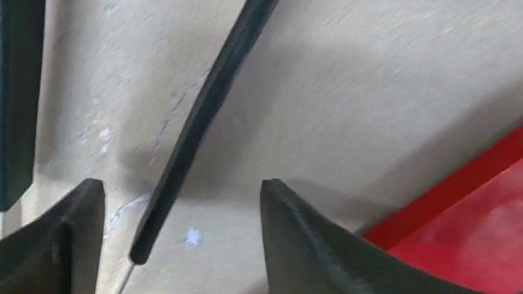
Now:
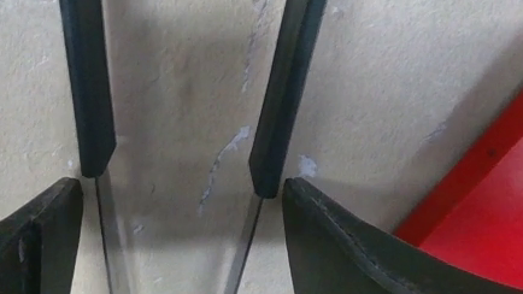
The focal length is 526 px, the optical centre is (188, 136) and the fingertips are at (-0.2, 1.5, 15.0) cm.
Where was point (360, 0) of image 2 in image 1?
[261, 117]
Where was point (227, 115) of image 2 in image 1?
[132, 180]
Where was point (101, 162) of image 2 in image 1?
[13, 195]
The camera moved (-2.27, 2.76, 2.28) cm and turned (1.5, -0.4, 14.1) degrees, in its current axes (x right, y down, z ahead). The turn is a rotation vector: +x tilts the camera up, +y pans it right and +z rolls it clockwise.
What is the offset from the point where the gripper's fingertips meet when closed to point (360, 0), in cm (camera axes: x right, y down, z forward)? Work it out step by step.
Same point in image 1: (261, 117)
Lens distortion: small
Without the rotation = (261, 117) rotated by (-1.5, 0.4, -14.1) degrees = (259, 113)
Parallax in y = 113 - 0 = 113 px
Pixels from centre = 113 - 136 = -23 px
Depth = (focal length * move down - pixels from centre * move ahead) / parallax = (526 * 2.76 - (-23) * 2.28) / 113 = (1451.76 - (-52.44)) / 113 = 1504.2 / 113 = 13.3 cm
Right of the camera = (x - centre x) * depth / focal length = (360 - 188) * 13.3 / 526 = 4.3 cm
Down from the camera = (y - centre y) * depth / focal length = (0 - 136) * 13.3 / 526 = -3.4 cm
Offset = (right, down, depth) - fingertips = (4.3, -3.4, 13.3) - (-0.2, 1.5, 15.0) = (4.5, -4.9, -1.7) cm
Between the fingers? no
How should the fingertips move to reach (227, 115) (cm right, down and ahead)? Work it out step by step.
Same point in image 1: (132, 180)
Lens distortion: small
Without the rotation = (132, 180) rotated by (-1.5, 0.4, -14.1) degrees = (150, 206)
Parallax in y = 206 - 115 = 91 px
Pixels from centre = 206 - 136 = 70 px
Depth = (focal length * move down - pixels from centre * move ahead) / parallax = (526 * 2.76 - 70 * 2.28) / 91 = (1451.76 - 159.6) / 91 = 1292.16 / 91 = 14.2 cm
Right of the camera = (x - centre x) * depth / focal length = (227 - 188) * 14.2 / 526 = 1.1 cm
Down from the camera = (y - centre y) * depth / focal length = (115 - 136) * 14.2 / 526 = -0.6 cm
Offset = (right, down, depth) - fingertips = (1.1, -0.6, 14.2) - (-0.2, 1.5, 15.0) = (1.3, -2.1, -0.8) cm
Between the fingers? no
